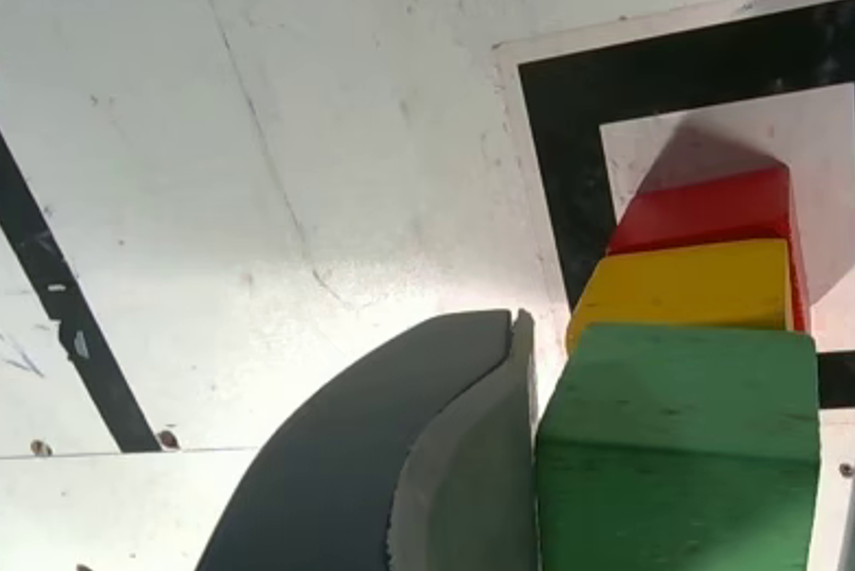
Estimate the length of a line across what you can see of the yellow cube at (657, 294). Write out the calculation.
Physical size ≈ 4.1 cm
Endpoints: (578, 303), (787, 282)
Size in pixels = √((787 - 578)² + (303 - 282)²) = 210 px
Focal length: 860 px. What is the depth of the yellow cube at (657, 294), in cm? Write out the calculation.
Depth = focal length × physical size / size in pixels = 860 × 4.1 / 210 = 16.8 cm
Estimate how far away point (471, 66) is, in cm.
21.9
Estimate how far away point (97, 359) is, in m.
0.307
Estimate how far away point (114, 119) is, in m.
0.254
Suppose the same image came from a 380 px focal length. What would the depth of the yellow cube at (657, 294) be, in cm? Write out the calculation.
Depth = focal length × physical size / size in pixels = 380 × 4.1 / 210 = 7.4 cm
